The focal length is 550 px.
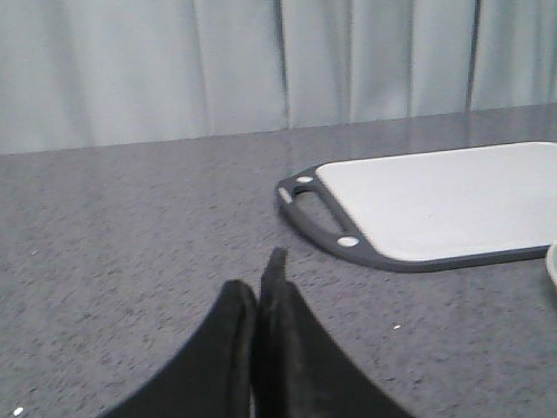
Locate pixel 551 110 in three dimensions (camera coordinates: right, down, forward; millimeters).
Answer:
(397, -142, 814)

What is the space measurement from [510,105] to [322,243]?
55.7 cm

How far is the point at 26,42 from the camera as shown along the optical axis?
2.245ft

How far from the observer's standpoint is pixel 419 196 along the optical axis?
1.734ft

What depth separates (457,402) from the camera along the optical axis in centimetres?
29.3

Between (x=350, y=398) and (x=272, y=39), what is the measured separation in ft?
2.35

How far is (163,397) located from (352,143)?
2.163ft

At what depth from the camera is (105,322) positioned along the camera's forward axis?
371mm

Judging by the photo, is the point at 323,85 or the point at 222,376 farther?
the point at 323,85

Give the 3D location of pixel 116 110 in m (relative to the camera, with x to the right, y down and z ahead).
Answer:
(-0.220, -0.133, 0.743)

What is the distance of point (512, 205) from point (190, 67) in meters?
0.44

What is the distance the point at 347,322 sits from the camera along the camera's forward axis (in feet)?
1.18

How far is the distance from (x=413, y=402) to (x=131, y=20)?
0.59 metres

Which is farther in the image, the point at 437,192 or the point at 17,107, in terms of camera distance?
the point at 17,107

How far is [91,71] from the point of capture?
2.351 ft

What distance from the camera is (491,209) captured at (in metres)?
0.50

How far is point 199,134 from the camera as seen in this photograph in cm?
77.5

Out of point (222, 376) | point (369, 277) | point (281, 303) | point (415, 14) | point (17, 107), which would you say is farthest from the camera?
point (415, 14)

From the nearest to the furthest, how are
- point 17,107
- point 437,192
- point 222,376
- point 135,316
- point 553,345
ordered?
point 222,376
point 553,345
point 135,316
point 437,192
point 17,107

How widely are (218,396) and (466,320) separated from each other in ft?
1.03

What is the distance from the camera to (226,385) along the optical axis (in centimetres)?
7.7

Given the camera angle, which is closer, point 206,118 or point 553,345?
point 553,345

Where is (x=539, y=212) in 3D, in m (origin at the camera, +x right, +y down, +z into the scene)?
(0.225, 0.003, 0.486)
